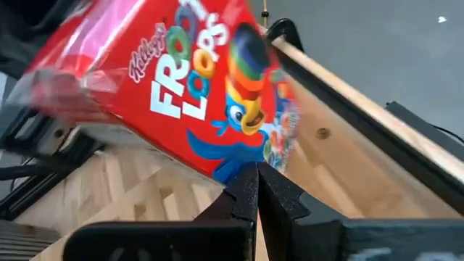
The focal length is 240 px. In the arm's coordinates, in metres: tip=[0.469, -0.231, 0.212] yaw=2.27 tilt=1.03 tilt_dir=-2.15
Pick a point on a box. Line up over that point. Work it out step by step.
Box: at (196, 94)
Going straight down, the gripper lands at: (323, 241)
Error right in the picture ≈ -0.011 m
Error up in the picture ≈ 0.020 m
Picture right, in the arm's axes = (cos(yaw), sin(yaw)) = (cos(2.27), sin(2.27)) = (-0.644, 0.765)
Picture up, in the arm's axes = (-sin(yaw), cos(yaw)) = (-0.765, -0.644)
Move = error right × picture right + error up × picture up = -0.011 × (-0.644, 0.765) + 0.020 × (-0.765, -0.644) = (-0.008, -0.021) m
Goal = tip + move = (0.469, -0.231) + (-0.008, -0.021) = (0.461, -0.252) m
Distance to move = √((-0.008)² + (-0.021)²) = 0.022 m
Already lined up (within 0.02 m)? 0.022 ≥ 0.02, so no
